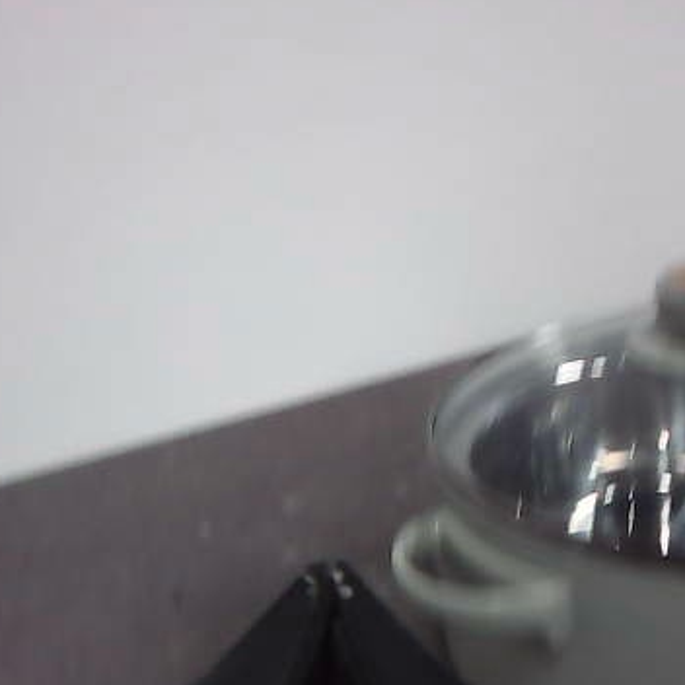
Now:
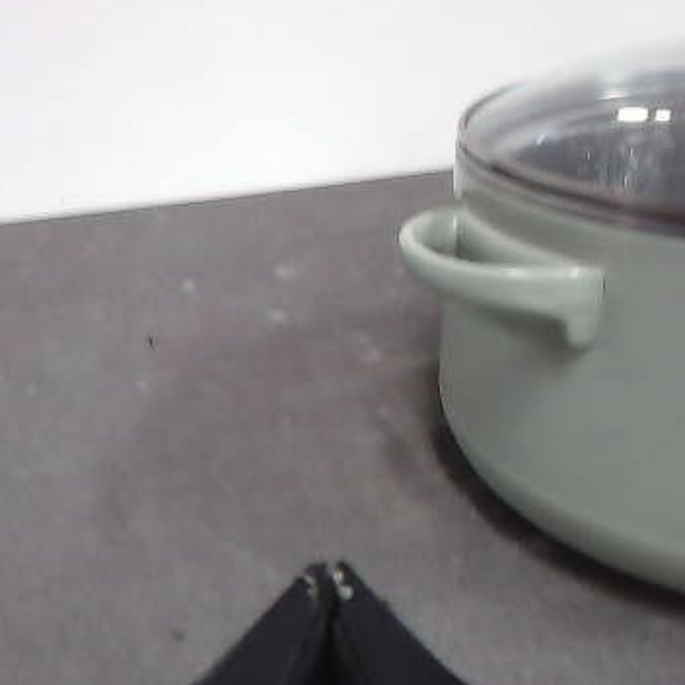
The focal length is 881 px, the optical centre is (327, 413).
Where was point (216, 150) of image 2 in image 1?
[214, 381]
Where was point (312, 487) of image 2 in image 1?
out of view
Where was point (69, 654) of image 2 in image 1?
out of view
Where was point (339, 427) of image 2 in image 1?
hidden
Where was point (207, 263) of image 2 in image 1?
[218, 501]
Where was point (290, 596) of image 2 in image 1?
on the gripper
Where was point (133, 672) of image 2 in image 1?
out of view
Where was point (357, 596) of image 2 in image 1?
on the gripper
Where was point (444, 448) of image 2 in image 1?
out of view
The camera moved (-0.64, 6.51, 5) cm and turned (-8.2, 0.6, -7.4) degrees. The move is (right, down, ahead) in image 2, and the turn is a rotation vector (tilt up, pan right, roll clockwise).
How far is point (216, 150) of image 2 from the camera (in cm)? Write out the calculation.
Same point in image 1: (214, 381)
Lens distortion: small
Corrected for the turn = (214, 381) rotated by (8.2, -0.6, 7.4) degrees = (216, 238)
Parallax in y = 238 − 150 = 88 px
Pixels from centre = 238 − 413 = -175 px
Depth = (focal length × move down − pixels from centre × move ahead) ÷ parallax = (881 × 6.51 − (-175) × 5) ÷ 88 = (5735.31 − (-875)) ÷ 88 = 6610.31 ÷ 88 = 75.1 cm
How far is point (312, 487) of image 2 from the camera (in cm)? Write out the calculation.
Same point in image 1: out of view, so can't triangulate
Depth by eye ≈ 37.5 cm
